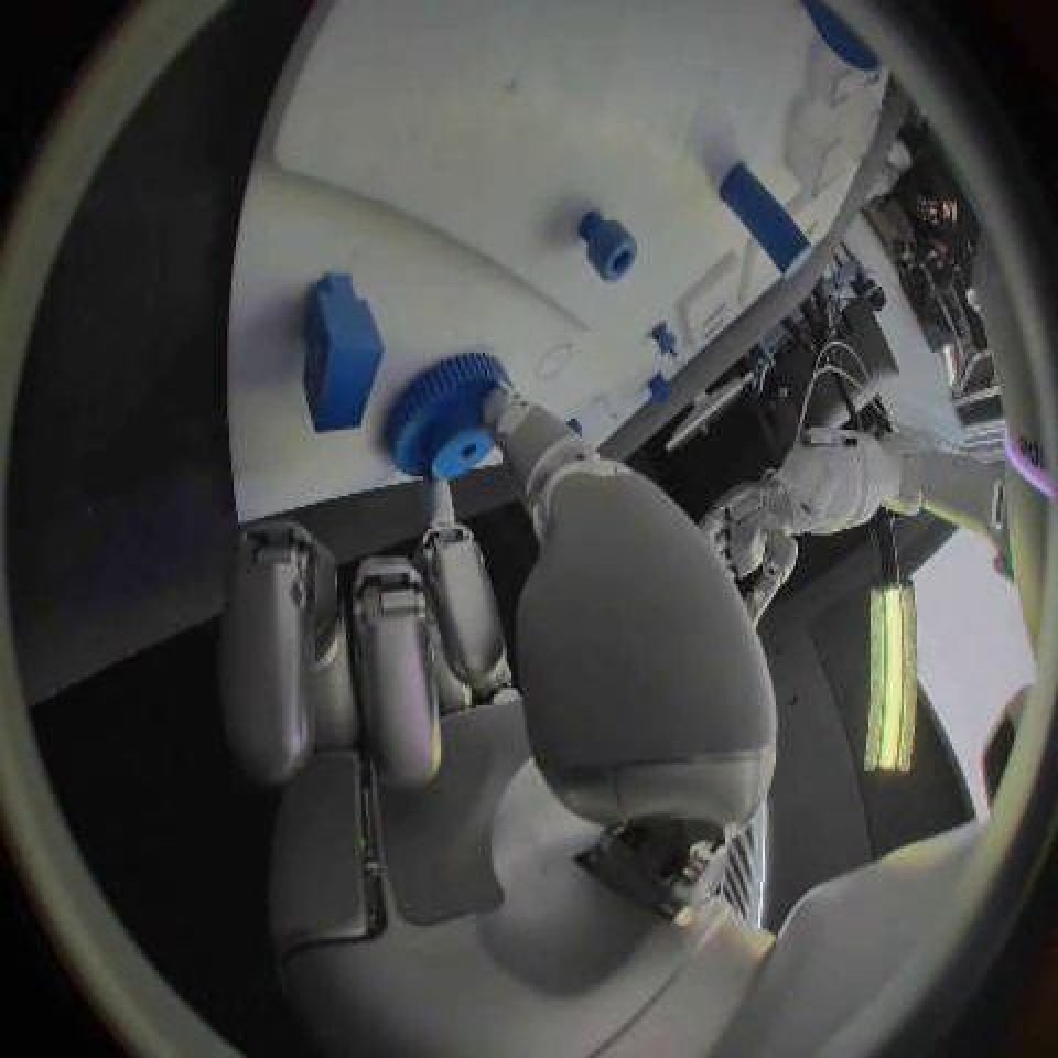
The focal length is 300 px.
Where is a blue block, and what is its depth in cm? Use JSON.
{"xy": [342, 353], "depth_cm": 5.0}
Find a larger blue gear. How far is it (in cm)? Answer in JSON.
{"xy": [435, 428], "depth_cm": 11.2}
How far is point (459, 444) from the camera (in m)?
0.12
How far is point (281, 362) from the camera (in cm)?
6.1
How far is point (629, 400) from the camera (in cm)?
30.2
